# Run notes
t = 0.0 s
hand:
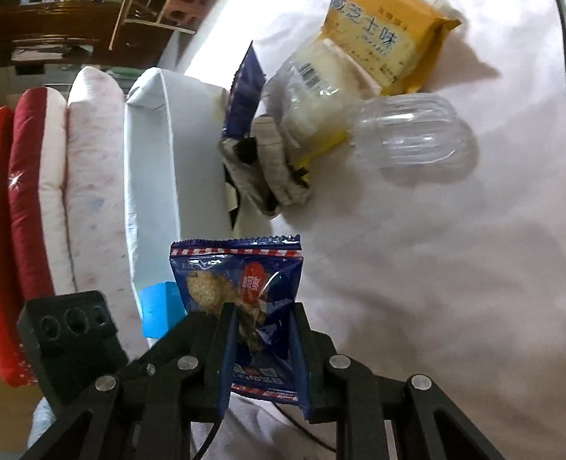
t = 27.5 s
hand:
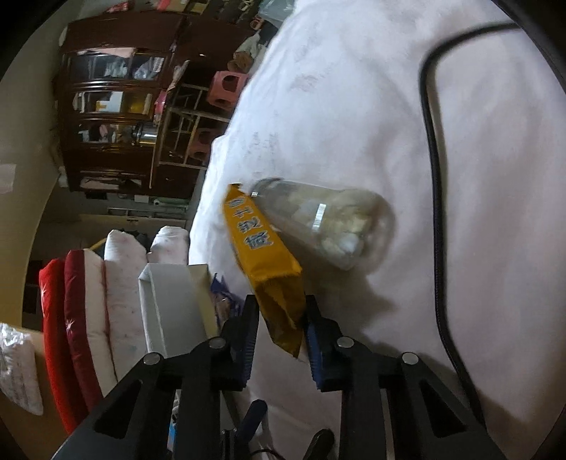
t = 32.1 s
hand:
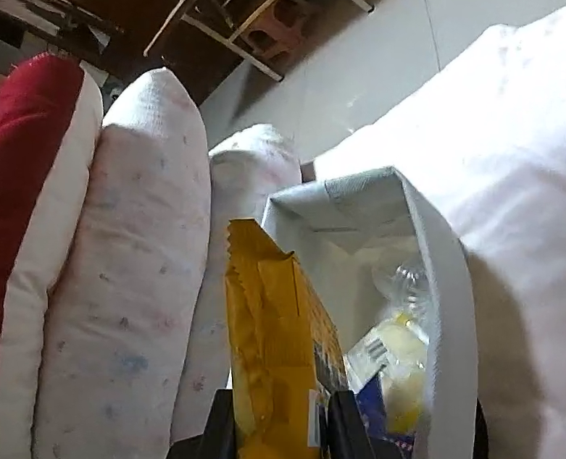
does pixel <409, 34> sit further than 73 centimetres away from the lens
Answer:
Yes.
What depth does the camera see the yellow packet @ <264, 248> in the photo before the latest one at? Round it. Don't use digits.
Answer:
Ten centimetres.
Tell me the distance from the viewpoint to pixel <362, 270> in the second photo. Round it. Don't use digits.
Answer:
Ten centimetres.
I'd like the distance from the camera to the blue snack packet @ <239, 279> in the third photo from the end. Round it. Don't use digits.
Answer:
Eleven centimetres.
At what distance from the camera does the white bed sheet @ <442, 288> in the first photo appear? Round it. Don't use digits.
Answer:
Thirteen centimetres.
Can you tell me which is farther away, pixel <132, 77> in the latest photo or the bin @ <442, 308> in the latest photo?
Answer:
Pixel <132, 77> in the latest photo.
